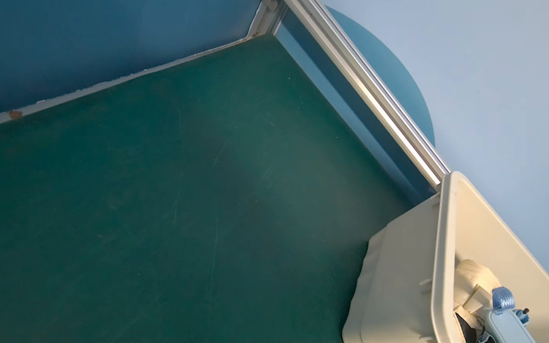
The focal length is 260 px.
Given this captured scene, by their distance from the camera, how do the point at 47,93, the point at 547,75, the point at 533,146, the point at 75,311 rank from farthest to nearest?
the point at 533,146 > the point at 547,75 > the point at 47,93 > the point at 75,311

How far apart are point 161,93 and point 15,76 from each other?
114 mm

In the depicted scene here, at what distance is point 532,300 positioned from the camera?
30.9 centimetres

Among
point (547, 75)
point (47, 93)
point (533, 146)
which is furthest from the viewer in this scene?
point (533, 146)

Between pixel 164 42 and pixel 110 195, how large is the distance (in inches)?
8.32

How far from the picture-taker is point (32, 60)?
0.266 meters

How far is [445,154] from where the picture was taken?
420 millimetres

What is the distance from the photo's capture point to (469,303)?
0.251m

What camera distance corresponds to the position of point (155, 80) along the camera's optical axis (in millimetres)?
312

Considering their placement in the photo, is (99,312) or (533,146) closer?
(99,312)

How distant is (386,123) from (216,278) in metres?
0.323

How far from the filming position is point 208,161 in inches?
11.64

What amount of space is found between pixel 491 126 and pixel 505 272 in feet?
0.639

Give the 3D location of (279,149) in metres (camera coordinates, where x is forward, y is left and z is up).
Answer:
(0.356, -0.009, 0.024)

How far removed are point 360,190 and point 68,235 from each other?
0.348 metres

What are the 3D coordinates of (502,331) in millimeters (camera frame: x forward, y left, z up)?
(221, -223, -145)

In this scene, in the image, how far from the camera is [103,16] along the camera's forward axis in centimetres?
28.9

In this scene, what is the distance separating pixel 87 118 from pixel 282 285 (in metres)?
0.232

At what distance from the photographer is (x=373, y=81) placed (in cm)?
40.0

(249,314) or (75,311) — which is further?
(249,314)

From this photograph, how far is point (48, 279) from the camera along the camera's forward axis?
0.189 meters

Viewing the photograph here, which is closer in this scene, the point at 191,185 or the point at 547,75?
the point at 191,185

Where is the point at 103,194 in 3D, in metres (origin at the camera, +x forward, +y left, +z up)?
(0.232, 0.141, -0.020)
